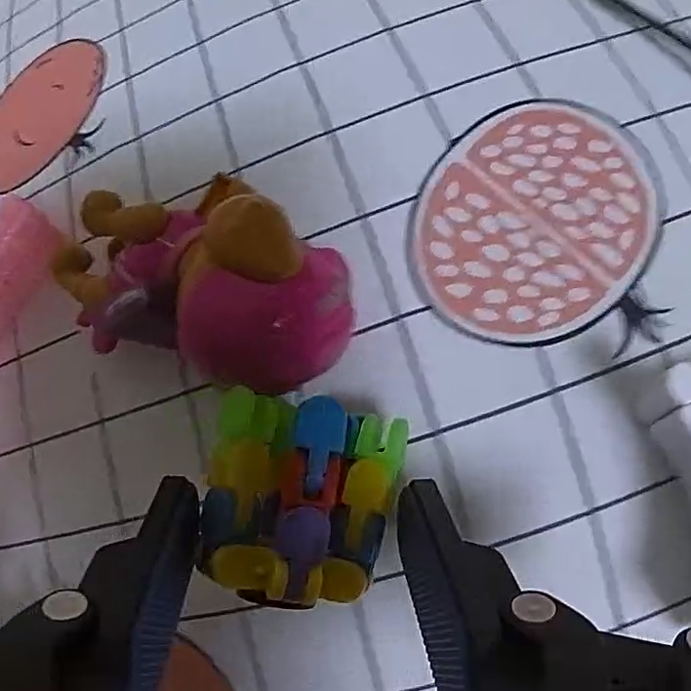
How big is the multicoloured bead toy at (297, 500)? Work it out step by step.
Real span ≈ 4.2 cm
Edge pixels: (276, 605), (319, 397)
Span in pixels = √((319 - 276)² + (605 - 397)²) = 212 px
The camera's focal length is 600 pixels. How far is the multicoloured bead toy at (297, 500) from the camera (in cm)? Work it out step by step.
Distance = focal length × real span / span in pixels = 600 × 4.2 / 212 = 11.9 cm
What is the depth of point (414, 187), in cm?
15.1
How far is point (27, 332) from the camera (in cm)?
18.1
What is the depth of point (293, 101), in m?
0.17
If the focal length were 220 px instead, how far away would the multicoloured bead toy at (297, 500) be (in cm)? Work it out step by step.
Distance = focal length × real span / span in pixels = 220 × 4.2 / 212 = 4.4 cm
